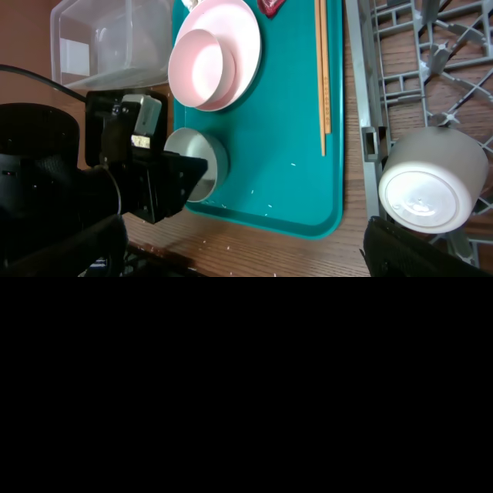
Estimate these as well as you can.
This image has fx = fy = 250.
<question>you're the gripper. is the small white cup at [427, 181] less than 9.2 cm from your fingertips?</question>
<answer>no</answer>
